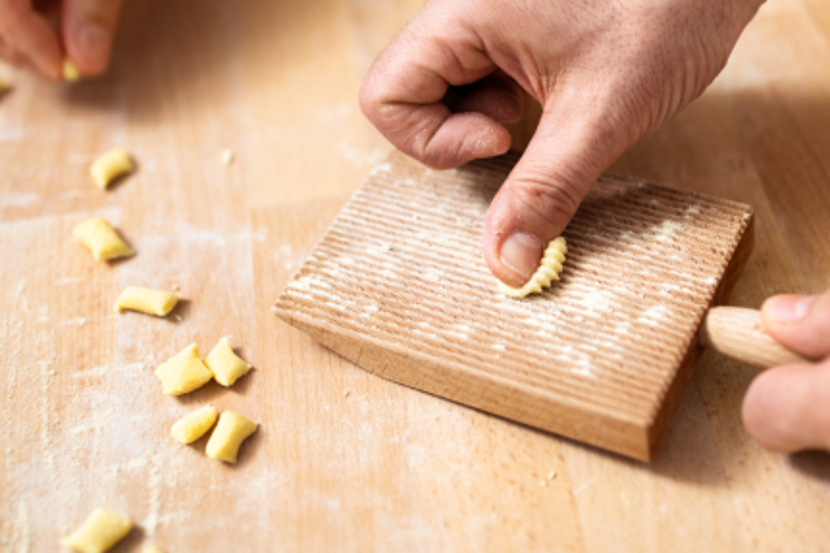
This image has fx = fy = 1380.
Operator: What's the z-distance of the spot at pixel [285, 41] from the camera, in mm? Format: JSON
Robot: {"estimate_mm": 542}
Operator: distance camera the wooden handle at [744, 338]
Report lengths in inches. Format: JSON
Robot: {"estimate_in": 15.6}
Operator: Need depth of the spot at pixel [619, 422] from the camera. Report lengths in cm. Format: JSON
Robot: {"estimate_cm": 38.7}
